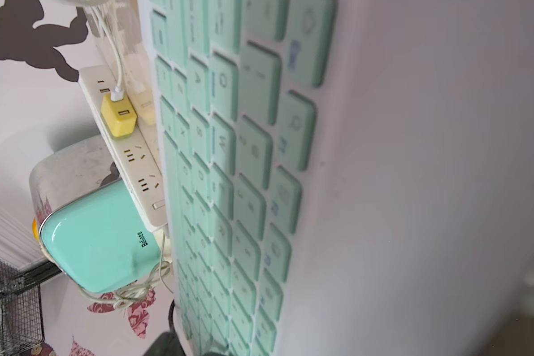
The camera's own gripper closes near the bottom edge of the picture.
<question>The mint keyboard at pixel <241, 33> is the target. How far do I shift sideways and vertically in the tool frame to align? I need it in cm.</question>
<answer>0.6 cm left, 8.4 cm up.</answer>
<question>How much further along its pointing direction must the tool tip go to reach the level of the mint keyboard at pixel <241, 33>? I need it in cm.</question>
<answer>0.7 cm forward.</answer>
